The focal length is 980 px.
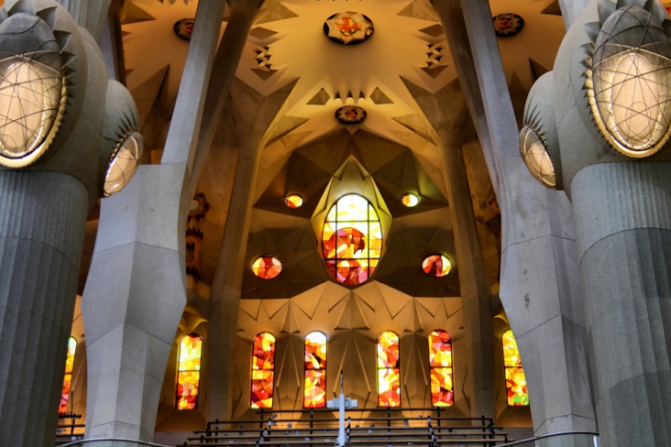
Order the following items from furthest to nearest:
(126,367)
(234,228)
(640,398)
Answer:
(234,228) → (126,367) → (640,398)

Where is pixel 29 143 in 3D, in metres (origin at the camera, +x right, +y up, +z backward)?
(-2.90, 0.76, -9.28)

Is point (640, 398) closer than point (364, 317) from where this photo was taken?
Yes

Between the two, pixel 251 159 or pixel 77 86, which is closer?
pixel 77 86

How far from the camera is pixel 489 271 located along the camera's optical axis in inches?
854

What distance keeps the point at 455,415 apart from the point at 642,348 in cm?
1197

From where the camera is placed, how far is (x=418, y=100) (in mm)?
21757

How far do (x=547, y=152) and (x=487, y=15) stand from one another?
6.54 meters

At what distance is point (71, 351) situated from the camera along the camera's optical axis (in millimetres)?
20798

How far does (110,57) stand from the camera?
56.7ft

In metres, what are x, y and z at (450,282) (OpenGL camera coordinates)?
(2.55, -1.31, -21.69)

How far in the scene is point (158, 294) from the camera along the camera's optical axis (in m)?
13.7

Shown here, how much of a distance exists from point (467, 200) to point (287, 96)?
458 centimetres

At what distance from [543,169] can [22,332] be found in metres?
5.50

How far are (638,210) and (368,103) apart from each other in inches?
545

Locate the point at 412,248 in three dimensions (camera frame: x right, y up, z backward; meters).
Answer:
(1.76, -0.57, -22.27)

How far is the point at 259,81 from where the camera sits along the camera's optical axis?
21298 millimetres

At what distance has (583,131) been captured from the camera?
9435mm

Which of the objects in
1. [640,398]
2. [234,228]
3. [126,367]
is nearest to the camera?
[640,398]

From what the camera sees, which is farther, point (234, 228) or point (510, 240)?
point (234, 228)

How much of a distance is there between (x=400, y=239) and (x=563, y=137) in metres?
12.8

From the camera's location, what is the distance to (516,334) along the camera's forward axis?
1368 cm

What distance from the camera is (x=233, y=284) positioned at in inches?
786
